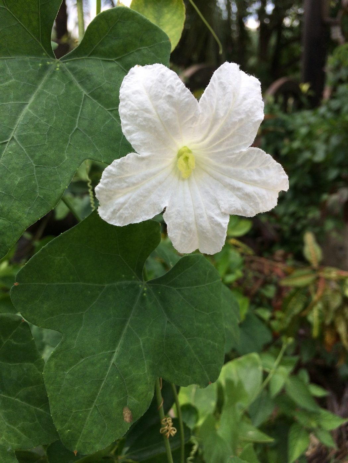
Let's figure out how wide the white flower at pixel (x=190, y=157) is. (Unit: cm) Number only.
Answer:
5.6
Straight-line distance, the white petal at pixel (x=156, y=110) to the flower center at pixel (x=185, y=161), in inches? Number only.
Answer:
0.8
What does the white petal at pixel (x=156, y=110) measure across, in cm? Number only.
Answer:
2.1
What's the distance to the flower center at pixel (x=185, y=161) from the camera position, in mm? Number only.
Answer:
159
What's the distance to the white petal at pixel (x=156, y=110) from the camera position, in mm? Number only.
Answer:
145
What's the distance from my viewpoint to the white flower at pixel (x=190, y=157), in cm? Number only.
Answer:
15.9
